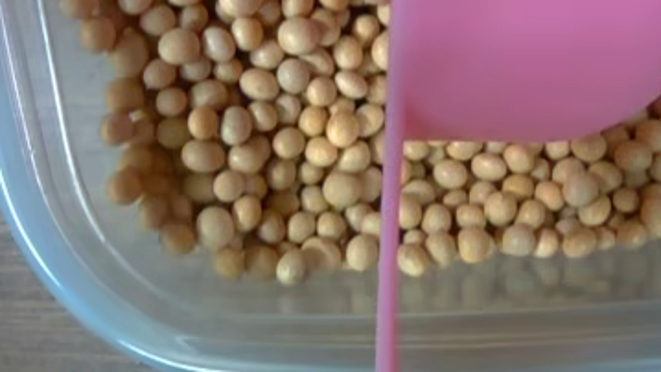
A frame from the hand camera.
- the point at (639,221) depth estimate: 11.0 cm
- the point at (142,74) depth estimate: 11.8 cm
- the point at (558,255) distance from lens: 11.5 cm
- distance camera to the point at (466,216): 11.7 cm
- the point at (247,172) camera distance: 12.0 cm
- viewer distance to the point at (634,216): 11.1 cm
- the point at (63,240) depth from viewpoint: 10.0 cm
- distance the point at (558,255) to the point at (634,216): 1.6 cm
